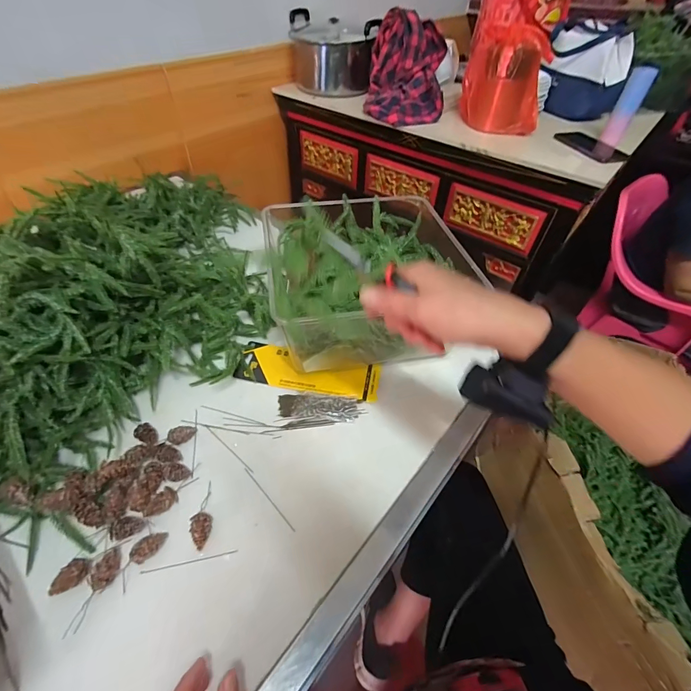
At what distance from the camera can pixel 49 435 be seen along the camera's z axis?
0.44 m

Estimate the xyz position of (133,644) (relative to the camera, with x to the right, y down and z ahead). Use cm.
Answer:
(-20.8, 29.1, 35.2)

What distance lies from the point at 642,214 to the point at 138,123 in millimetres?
1688

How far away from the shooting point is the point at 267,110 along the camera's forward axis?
1152 millimetres

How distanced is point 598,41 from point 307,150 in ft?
2.71

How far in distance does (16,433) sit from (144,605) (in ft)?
0.76

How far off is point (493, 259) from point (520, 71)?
43.6 cm

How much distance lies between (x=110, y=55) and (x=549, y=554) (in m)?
1.79

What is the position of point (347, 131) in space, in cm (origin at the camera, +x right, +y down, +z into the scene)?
(0.3, -65.4, 107.8)

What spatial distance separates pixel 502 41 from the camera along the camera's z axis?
0.79m

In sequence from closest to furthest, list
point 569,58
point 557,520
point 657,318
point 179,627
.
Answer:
point 179,627 < point 557,520 < point 569,58 < point 657,318

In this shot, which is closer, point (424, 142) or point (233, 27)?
point (424, 142)

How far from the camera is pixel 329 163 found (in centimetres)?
120.1

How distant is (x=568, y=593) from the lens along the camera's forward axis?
0.70 m

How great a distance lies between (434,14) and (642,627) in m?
2.21

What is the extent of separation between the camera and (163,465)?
1.461ft

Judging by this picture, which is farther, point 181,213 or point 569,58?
point 569,58

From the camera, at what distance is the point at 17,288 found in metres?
0.47

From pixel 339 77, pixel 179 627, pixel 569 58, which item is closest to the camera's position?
pixel 179 627

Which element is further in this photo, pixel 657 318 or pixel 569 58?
pixel 657 318

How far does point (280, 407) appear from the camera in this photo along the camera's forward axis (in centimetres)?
52.6

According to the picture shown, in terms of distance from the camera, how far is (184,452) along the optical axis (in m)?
0.47

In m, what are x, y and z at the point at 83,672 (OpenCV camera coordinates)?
(-0.246, 0.304, 0.335)
